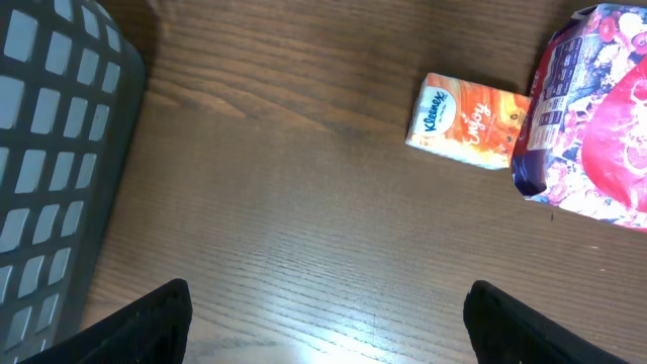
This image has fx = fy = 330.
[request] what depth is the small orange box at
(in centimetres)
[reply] Maybe 23.0 centimetres.
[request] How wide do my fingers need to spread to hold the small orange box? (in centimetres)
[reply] Maybe 7.3 centimetres.
